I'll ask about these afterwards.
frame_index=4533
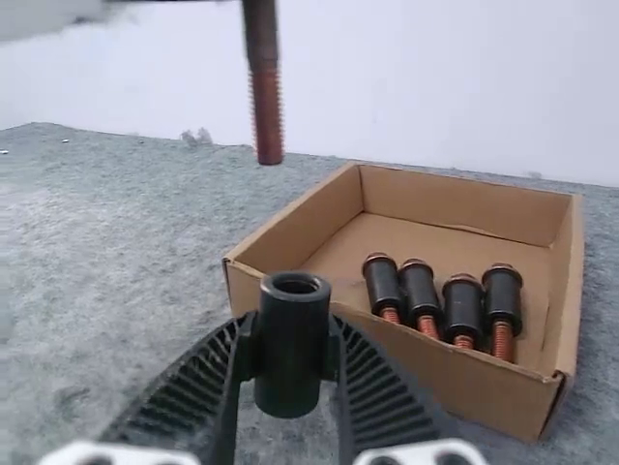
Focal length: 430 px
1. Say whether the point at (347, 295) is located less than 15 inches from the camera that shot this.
yes
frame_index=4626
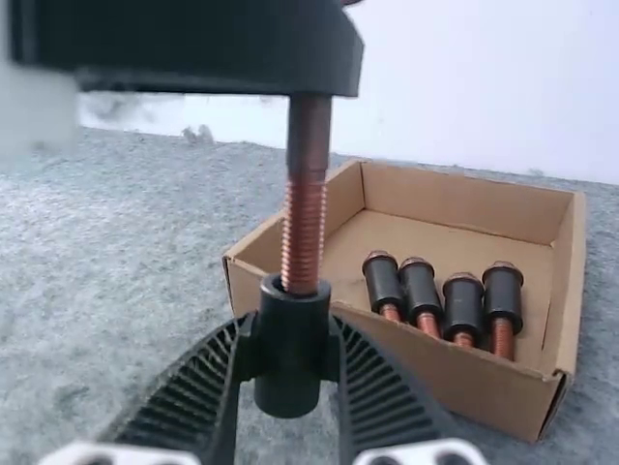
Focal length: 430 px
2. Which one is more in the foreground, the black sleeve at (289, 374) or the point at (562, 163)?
the black sleeve at (289, 374)
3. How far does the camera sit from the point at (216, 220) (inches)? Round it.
~13 inches
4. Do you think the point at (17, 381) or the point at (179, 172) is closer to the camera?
the point at (17, 381)
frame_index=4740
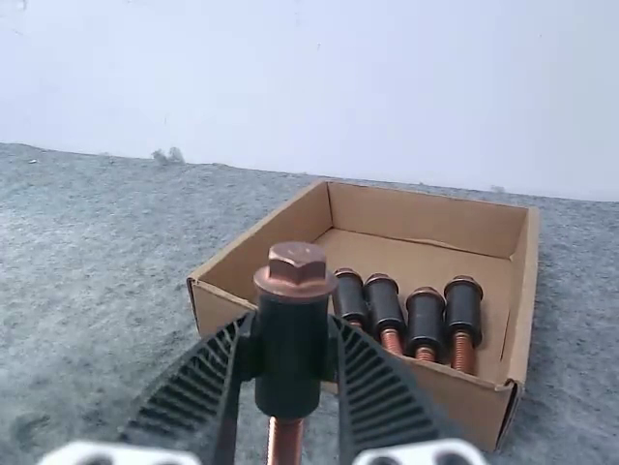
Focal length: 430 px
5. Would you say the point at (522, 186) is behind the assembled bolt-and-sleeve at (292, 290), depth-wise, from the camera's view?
yes
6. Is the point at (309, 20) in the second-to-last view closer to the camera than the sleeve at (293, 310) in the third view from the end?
yes
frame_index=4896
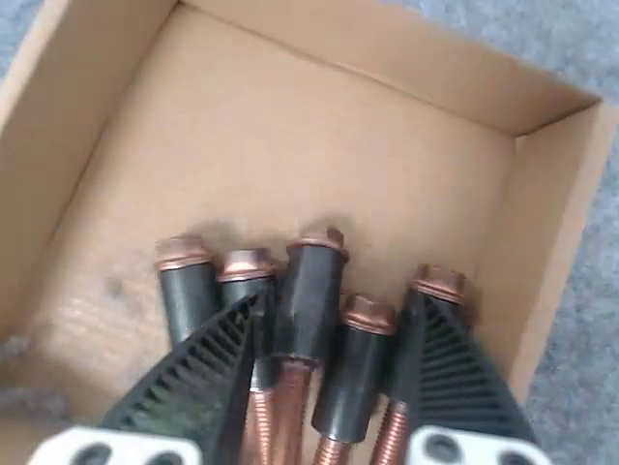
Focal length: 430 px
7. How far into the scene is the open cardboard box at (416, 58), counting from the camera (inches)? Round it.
~6 inches
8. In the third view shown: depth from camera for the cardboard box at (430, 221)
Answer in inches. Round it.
~12 inches
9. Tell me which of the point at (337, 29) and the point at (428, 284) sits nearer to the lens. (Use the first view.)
the point at (428, 284)
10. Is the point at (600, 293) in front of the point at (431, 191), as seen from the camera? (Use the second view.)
yes
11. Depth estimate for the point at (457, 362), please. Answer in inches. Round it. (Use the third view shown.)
~8 inches
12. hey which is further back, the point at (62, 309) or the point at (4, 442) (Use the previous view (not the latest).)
the point at (62, 309)
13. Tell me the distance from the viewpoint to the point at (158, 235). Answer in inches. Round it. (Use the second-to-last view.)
~14 inches
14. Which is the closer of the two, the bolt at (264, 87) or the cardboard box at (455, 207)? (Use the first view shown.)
the bolt
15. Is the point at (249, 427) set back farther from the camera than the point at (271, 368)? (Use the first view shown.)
yes
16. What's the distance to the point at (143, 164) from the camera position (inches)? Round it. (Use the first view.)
~18 inches
